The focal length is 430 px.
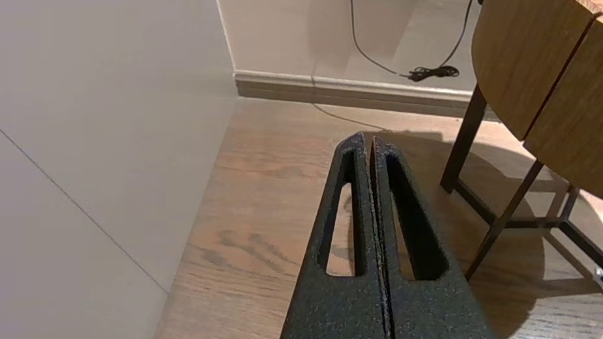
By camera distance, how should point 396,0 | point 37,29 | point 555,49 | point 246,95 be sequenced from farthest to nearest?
point 246,95
point 396,0
point 37,29
point 555,49

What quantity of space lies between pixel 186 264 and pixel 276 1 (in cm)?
53.5

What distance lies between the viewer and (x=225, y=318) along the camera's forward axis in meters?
0.783

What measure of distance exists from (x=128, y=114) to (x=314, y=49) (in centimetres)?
41.9

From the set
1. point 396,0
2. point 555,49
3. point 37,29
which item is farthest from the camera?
point 396,0

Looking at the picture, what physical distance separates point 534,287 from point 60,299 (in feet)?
2.518

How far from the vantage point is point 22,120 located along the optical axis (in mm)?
462

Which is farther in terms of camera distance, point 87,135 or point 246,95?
point 246,95

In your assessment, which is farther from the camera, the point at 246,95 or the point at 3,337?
the point at 246,95

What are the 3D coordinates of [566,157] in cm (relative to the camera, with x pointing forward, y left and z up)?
(38.2, -25.0, 1.1)

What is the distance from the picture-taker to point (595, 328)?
0.715m

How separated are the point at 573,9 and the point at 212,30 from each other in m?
0.682

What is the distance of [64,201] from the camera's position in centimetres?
53.7

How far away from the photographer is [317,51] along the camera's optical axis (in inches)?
35.32

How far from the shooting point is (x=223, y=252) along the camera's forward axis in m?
0.847

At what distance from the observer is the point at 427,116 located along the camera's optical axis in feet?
3.207

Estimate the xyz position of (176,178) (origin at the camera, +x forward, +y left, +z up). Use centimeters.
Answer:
(80.0, 22.7, -1.6)

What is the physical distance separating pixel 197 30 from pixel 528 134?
61.0 centimetres

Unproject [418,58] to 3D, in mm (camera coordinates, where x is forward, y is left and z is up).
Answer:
(857, -242, 228)

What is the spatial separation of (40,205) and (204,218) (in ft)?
1.322

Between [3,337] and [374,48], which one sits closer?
[3,337]

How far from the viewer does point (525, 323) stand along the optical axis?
0.736m

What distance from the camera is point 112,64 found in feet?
1.909
